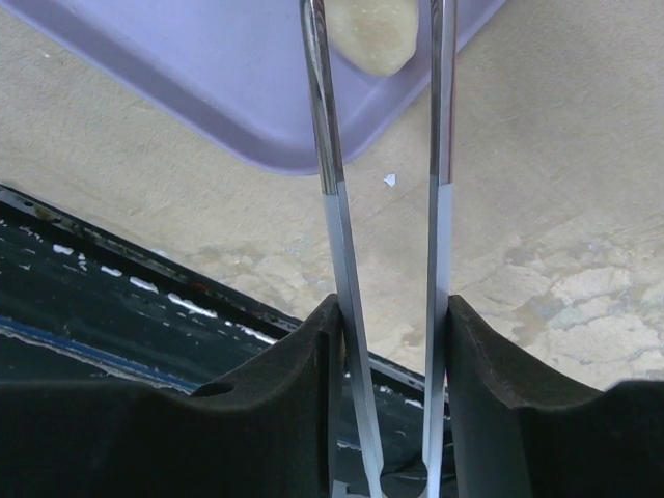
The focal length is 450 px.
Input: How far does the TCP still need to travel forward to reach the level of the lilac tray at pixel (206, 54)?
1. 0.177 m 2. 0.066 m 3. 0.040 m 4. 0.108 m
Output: 2
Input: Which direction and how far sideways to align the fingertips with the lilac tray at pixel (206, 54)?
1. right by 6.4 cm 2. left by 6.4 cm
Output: 2
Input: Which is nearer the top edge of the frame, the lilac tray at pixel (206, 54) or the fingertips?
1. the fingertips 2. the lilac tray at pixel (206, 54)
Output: 2
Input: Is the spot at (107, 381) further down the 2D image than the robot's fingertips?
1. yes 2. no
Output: 1
